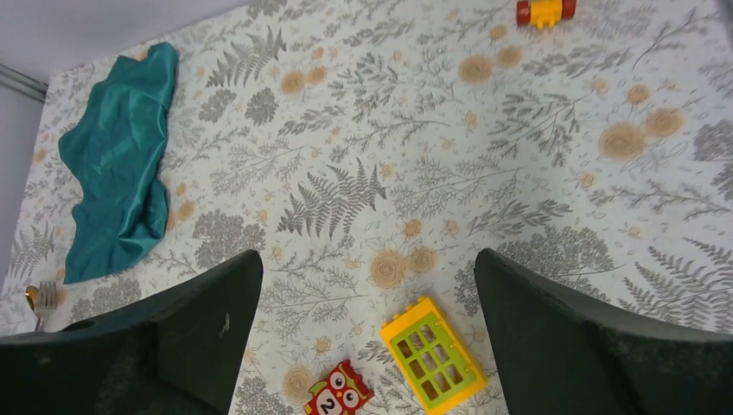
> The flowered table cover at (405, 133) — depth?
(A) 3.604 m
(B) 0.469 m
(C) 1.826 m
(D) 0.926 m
(B) 0.469 m
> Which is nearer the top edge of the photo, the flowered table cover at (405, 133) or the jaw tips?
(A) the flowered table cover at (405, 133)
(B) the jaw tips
(A) the flowered table cover at (405, 133)
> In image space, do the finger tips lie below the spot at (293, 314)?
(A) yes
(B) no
(B) no
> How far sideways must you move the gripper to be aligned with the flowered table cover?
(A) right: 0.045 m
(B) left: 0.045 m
(A) right: 0.045 m
